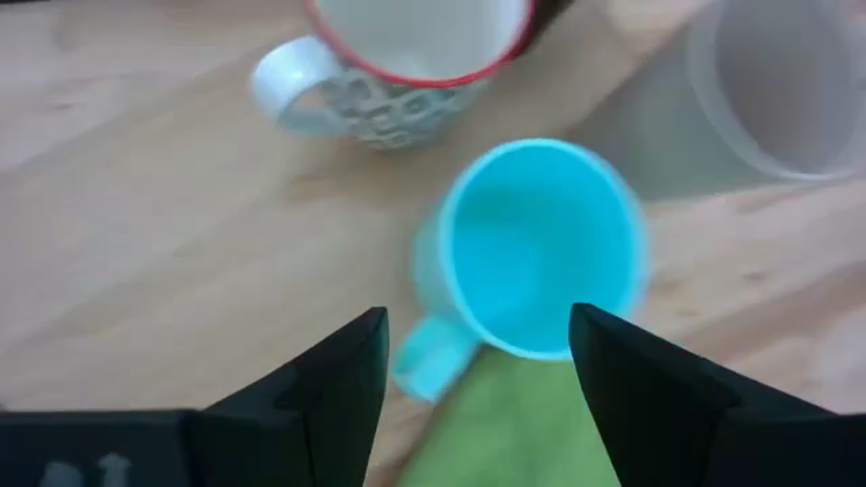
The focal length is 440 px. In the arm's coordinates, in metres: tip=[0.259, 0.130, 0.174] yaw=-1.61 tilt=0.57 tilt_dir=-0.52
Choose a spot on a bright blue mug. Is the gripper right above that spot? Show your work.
Bright blue mug: pixel (531, 242)
Where the gripper would land: (413, 320)
Gap right in the picture ≈ 0.080 m
Gap up in the picture ≈ 0.043 m
Picture right, in the arm's axes = (cos(yaw), sin(yaw)) = (cos(-1.61), sin(-1.61)) = (-0.039, -0.999)
Picture up, in the arm's axes = (-sin(yaw), cos(yaw)) = (0.999, -0.039)
Move = gap right × picture right + gap up × picture up = 0.080 × (-0.039, -0.999) + 0.043 × (0.999, -0.039) = (0.040, -0.082) m
New position = tip + move = (0.259, 0.130) + (0.040, -0.082) = (0.299, 0.048) m
Length of the move = √(0.040² + (-0.082)²) = 0.091 m
Lined up (within 0.02 m)? 0.091 ≥ 0.02, so no
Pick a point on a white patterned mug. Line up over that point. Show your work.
White patterned mug: pixel (398, 60)
Where the gripper would land: (413, 320)
Gap right in the picture ≈ -0.014 m
Gap up in the picture ≈ 0.089 m
Picture right, in the arm's axes = (cos(yaw), sin(yaw)) = (cos(-1.61), sin(-1.61)) = (-0.039, -0.999)
Picture up, in the arm's axes = (-sin(yaw), cos(yaw)) = (0.999, -0.039)
Move = gap right × picture right + gap up × picture up = -0.014 × (-0.039, -0.999) + 0.089 × (0.999, -0.039) = (0.089, 0.011) m
New position = tip + move = (0.259, 0.130) + (0.089, 0.011) = (0.348, 0.141) m
Length of the move = √(0.089² + 0.011²) = 0.090 m
Lined up already (within 0.02 m)? 0.090 ≥ 0.02, so no
